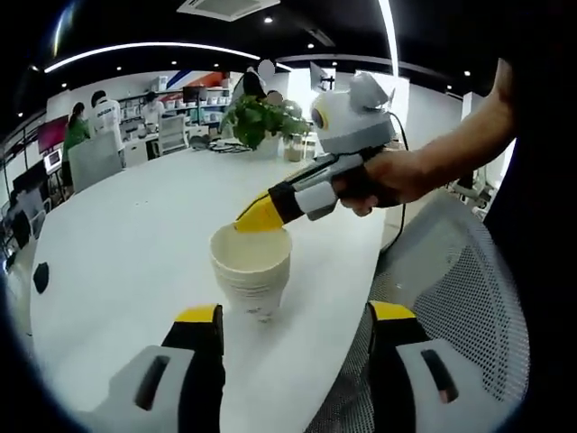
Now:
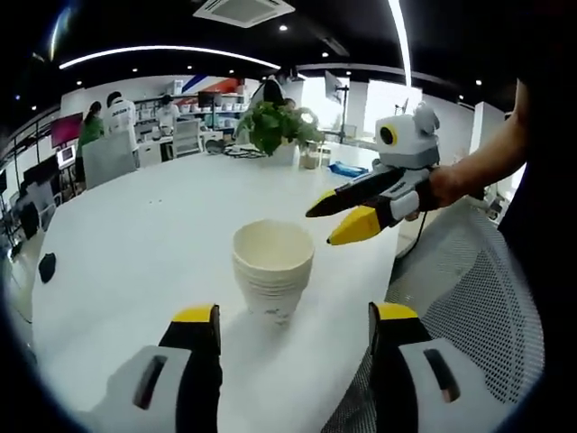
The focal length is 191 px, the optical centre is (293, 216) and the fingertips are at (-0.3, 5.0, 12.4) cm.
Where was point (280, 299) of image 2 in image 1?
[261, 299]
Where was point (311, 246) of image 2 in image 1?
[288, 245]
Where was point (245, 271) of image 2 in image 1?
[226, 276]
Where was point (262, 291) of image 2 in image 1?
[243, 293]
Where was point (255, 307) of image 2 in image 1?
[239, 307]
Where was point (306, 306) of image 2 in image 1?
[290, 302]
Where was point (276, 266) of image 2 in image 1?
[255, 267]
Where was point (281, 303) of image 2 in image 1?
[262, 302]
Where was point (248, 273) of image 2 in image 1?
[228, 276]
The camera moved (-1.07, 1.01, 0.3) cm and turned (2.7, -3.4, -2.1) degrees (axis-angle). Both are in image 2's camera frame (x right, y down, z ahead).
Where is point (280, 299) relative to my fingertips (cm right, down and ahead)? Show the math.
In image 1: (261, 299)
Lens distortion: too large to triangulate
Estimated depth: about 16.1 cm
Right of the camera: about -1.1 cm
Down from the camera: about 7.5 cm
Offset = (right, down, depth) - fingertips = (-1.1, 7.5, 16.1) - (-0.3, 5.0, 12.4) = (-0.8, 2.5, 3.7) cm
Between the fingers? no
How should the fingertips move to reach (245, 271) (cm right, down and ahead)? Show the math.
In image 1: (226, 276)
Lens distortion: too large to triangulate
Estimated depth: about 14.7 cm
Right of the camera: about -3.8 cm
Down from the camera: about 4.5 cm
Offset = (right, down, depth) - fingertips = (-3.8, 4.5, 14.7) - (-0.3, 5.0, 12.4) = (-3.5, -0.5, 2.3) cm
Between the fingers? no
